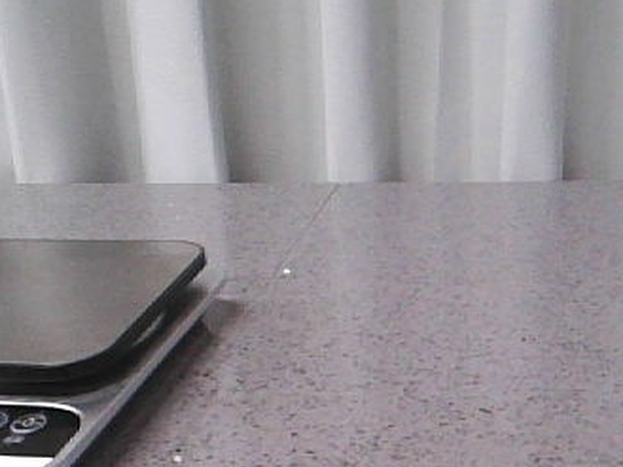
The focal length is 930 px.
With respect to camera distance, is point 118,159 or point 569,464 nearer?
point 569,464

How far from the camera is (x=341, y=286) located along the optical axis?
0.514 metres

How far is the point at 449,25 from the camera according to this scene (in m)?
0.722

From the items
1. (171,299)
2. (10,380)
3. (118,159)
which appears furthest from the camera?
(118,159)

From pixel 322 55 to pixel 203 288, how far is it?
0.335 metres

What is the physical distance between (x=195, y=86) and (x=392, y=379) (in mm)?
416

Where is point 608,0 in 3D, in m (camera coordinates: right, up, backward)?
(0.219, 0.171, -0.693)

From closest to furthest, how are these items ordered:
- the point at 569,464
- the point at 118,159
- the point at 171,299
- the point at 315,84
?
the point at 569,464
the point at 171,299
the point at 315,84
the point at 118,159

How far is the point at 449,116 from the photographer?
29.20 inches

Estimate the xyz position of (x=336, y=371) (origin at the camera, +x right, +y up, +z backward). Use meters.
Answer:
(0.011, -0.061, -0.410)

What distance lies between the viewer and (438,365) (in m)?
0.411

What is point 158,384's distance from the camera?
1.330 feet

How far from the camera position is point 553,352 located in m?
0.418

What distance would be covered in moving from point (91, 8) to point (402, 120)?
0.270 meters

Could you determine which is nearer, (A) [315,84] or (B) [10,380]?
(B) [10,380]

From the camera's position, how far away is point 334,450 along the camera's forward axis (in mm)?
347

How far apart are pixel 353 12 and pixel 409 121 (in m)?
0.097

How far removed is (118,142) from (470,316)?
44.5 centimetres

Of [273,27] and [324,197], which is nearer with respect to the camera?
[324,197]

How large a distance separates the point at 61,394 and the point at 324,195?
377mm

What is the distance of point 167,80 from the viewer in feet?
2.495

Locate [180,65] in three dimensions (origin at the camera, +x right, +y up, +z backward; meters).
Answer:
(-0.102, 0.132, -0.752)

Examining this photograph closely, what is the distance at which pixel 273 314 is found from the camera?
479mm
